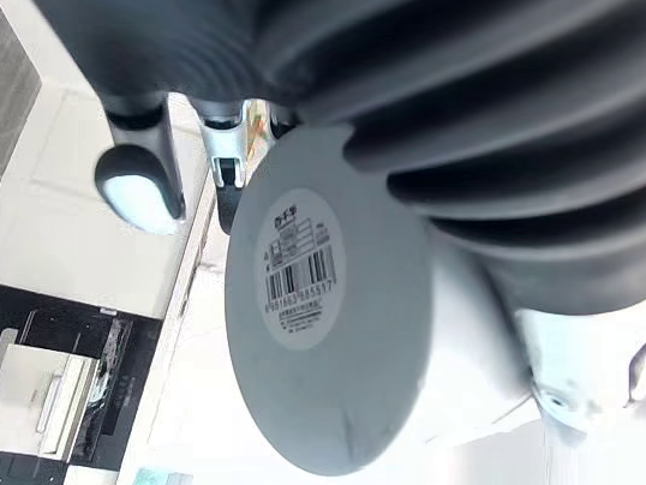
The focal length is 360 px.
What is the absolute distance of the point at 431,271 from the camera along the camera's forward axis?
0.07m

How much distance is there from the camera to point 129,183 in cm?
10.2

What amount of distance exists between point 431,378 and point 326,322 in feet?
0.09

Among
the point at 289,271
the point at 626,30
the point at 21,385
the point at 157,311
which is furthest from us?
the point at 157,311

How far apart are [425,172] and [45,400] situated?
1461mm

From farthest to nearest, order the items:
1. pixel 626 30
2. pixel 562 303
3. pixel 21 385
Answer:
pixel 21 385 → pixel 562 303 → pixel 626 30

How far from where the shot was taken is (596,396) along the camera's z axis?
0.252 feet

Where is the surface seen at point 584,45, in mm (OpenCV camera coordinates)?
(34, -26, 48)

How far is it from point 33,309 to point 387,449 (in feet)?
5.30

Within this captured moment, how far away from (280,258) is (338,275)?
0.074 feet

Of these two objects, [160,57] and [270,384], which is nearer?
[160,57]

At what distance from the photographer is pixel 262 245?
0.11m

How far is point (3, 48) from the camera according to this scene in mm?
1164

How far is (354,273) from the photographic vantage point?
0.260 feet

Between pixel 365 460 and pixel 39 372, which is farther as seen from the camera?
pixel 39 372

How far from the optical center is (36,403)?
3.708 feet

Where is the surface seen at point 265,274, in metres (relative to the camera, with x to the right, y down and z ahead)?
(-0.016, 0.009, 0.104)

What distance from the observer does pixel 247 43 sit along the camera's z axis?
6.1cm

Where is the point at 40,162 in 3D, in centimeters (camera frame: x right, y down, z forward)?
(-104.2, -29.4, 133.7)

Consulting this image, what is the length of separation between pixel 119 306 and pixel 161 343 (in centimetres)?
20.9

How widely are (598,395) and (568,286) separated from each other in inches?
1.20

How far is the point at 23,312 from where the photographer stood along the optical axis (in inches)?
50.24

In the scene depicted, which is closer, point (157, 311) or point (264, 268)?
point (264, 268)
